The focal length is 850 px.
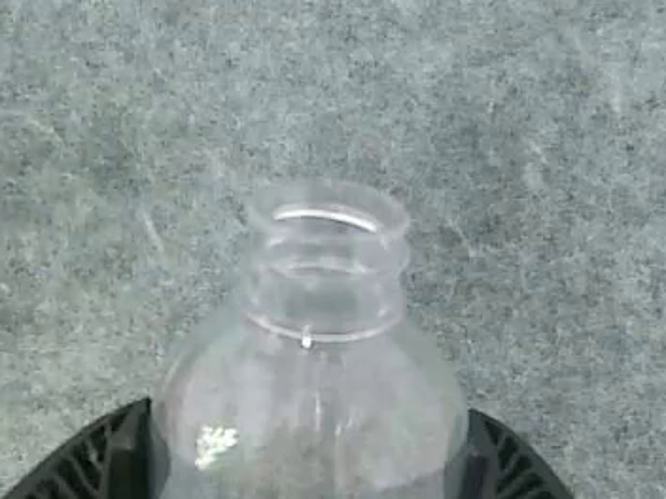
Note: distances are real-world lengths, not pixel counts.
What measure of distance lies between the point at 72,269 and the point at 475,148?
0.115m

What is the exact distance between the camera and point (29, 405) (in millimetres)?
220

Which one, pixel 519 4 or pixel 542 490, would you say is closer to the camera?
pixel 542 490

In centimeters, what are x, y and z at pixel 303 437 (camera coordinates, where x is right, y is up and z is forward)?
(-0.4, -2.6, 11.5)

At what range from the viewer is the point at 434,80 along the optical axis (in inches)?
9.53

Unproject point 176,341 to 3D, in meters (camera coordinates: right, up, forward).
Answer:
(-0.042, -0.024, 0.225)

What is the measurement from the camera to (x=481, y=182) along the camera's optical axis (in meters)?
0.236

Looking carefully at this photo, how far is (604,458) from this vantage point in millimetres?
220

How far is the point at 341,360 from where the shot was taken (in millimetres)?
121

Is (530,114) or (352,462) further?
(530,114)

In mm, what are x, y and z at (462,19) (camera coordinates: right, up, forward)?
(36, 64, 246)

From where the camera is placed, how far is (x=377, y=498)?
116mm

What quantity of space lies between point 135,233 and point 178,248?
0.013m

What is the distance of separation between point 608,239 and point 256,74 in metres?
0.106

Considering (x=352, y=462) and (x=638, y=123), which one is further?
(x=638, y=123)

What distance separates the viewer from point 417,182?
23.5 centimetres

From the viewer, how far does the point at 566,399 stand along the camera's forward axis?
0.223 metres

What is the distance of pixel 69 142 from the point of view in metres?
0.236

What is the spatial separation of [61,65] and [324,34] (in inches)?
2.94

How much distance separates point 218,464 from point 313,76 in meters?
0.150

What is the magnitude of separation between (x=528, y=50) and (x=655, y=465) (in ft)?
0.383
